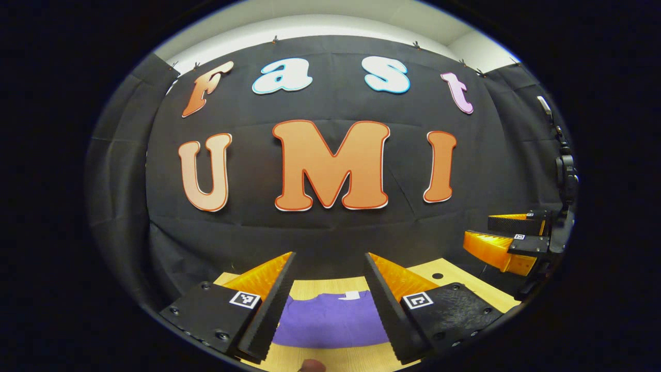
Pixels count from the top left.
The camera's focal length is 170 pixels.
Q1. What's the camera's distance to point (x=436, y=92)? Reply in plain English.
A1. Its depth is about 45.1 cm.

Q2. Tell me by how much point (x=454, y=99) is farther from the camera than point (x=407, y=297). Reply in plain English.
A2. I'd say 36.7 cm.

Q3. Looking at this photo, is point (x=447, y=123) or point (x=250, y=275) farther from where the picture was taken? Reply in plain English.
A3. Looks like point (x=447, y=123).

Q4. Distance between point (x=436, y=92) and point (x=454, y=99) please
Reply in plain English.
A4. Close to 8.6 cm.

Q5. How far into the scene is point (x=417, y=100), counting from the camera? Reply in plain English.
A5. About 47.9 cm.

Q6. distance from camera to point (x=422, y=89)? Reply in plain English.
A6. Point (x=422, y=89) sits about 46.2 cm away.

